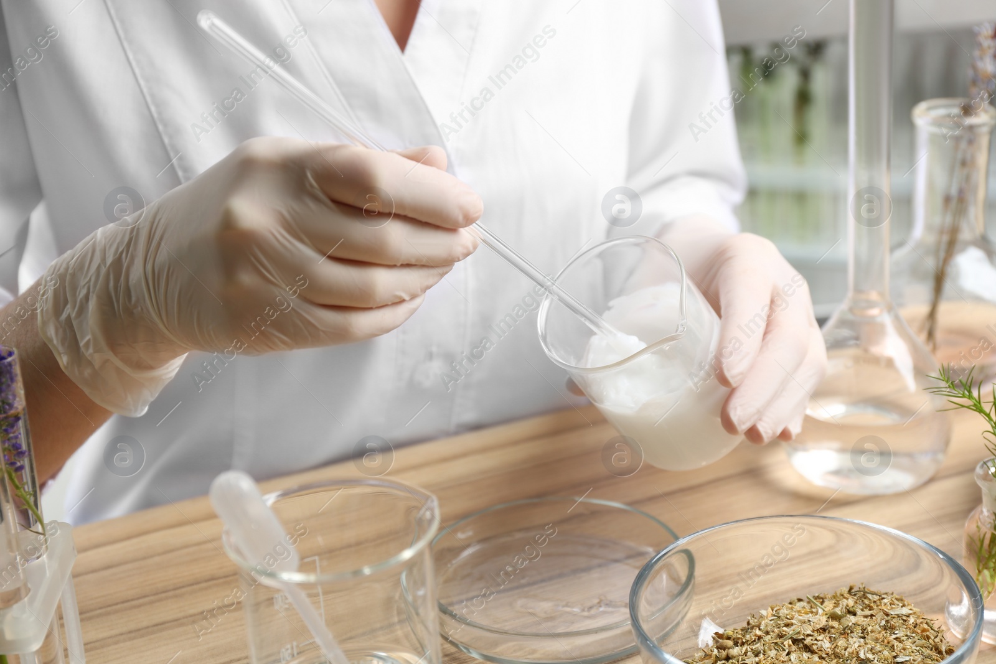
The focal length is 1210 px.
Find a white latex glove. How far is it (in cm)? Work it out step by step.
Pixel: (256, 263)
Opposite edges: (41, 335), (471, 191)
Span in the image = sqrt((471 - 41)^2 + (335 - 191)^2) = 453 px
Actual span: about 16.4 cm
Depth = focal length * actual span / span in the image = 1210 * 16.4 / 453 = 43.8 cm
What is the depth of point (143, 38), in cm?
51.4
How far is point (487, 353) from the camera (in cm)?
61.4
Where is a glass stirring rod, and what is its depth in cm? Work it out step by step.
Pixel: (371, 144)
Opposite edges: (200, 12), (627, 353)
Span in the image = sqrt((627 - 200)^2 + (353 - 12)^2) = 546 px
Actual span: about 19.0 cm
Depth = focal length * actual span / span in the image = 1210 * 19.0 / 546 = 42.1 cm
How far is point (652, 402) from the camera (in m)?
0.41
